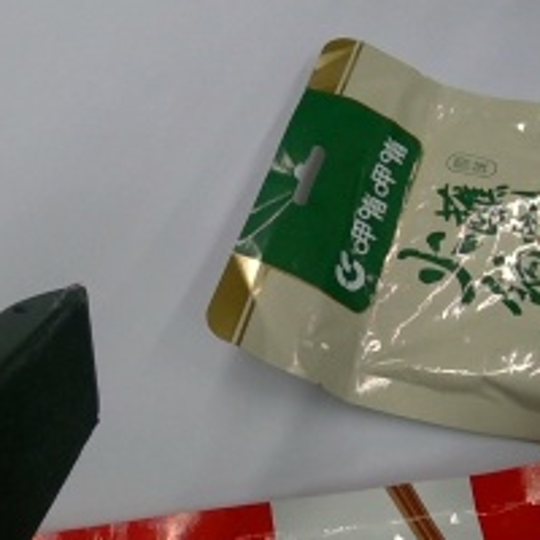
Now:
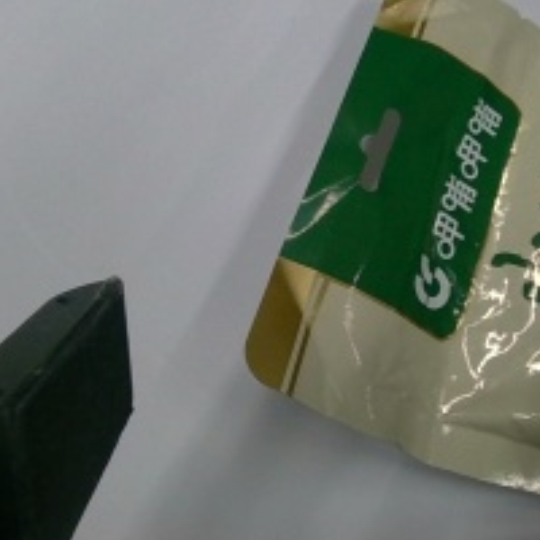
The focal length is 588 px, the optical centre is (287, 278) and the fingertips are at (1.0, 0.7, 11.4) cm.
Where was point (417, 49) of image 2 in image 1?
[339, 102]
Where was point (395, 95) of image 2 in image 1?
[321, 136]
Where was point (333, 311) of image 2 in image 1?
[273, 290]
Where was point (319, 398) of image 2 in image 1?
[261, 349]
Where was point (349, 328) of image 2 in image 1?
[285, 302]
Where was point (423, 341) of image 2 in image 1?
[342, 312]
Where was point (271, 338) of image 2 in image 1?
[225, 308]
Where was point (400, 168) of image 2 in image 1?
[325, 189]
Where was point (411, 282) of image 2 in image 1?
[333, 270]
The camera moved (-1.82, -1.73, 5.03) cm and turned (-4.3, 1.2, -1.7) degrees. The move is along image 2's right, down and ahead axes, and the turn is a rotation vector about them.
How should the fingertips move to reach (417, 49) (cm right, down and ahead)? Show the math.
Same point in image 1: (339, 102)
Lens distortion: small
Without the rotation = (339, 102) rotated by (4.3, -1.2, 1.7) degrees = (334, 55)
Disparity in x = 334 - 417 = -83 px
Pixels from centre = 334 - 287 = 47 px
Depth = (focal length * move right - pixels from centre * move ahead) / disparity = (588 * (-1.82) - 47 * 5.03) / (-83) = (-1070.16 - 236.41) / (-83) = -1306.57 / (-83) = 15.7 cm
Right of the camera = (x - centre x) * depth / focal length = (417 - 287) * 15.7 / 588 = 3.5 cm
Down from the camera = (y - centre y) * depth / focal length = (49 - 278) * 15.7 / 588 = -6.1 cm
From the fingertips = (right, down, depth) - fingertips = (3.5, -6.1, 15.7) - (1.0, 0.7, 11.4) = (2.5, -6.8, 4.3) cm
Between the fingers? no
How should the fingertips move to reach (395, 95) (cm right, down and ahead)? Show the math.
Same point in image 1: (321, 136)
Lens distortion: small
Without the rotation = (321, 136) rotated by (4.3, -1.2, 1.7) degrees = (314, 89)
Disparity in x = 314 - 395 = -81 px
Pixels from centre = 314 - 287 = 27 px
Depth = (focal length * move right - pixels from centre * move ahead) / disparity = (588 * (-1.82) - 27 * 5.03) / (-81) = (-1070.16 - 135.81) / (-81) = -1205.97 / (-81) = 14.9 cm
Right of the camera = (x - centre x) * depth / focal length = (395 - 287) * 14.9 / 588 = 2.7 cm
Down from the camera = (y - centre y) * depth / focal length = (95 - 278) * 14.9 / 588 = -4.6 cm
From the fingertips = (right, down, depth) - fingertips = (2.7, -4.6, 14.9) - (1.0, 0.7, 11.4) = (1.7, -5.3, 3.5) cm
Between the fingers? no
